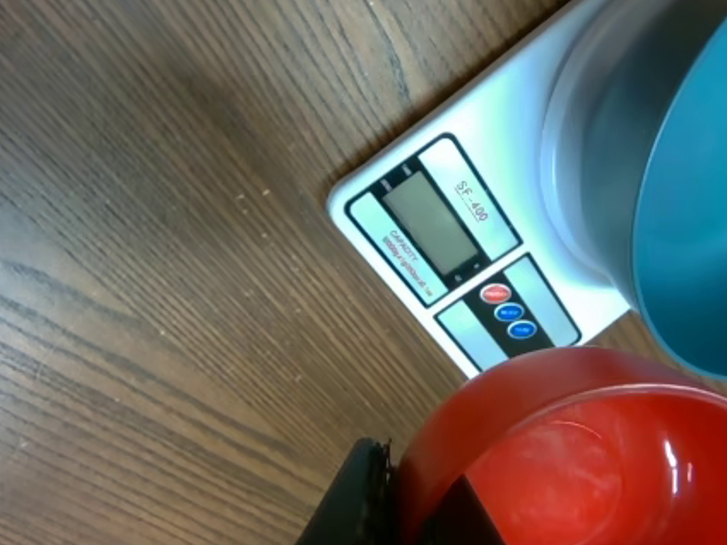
The depth of the point at [332, 113] is 23.3 cm.
Measured from the camera, the point at [146, 195] is 23.2 cm away.
The depth at the point at [474, 337] is 27.8 cm.
In camera coordinates, the point at [36, 356] has a depth of 25.1 cm.
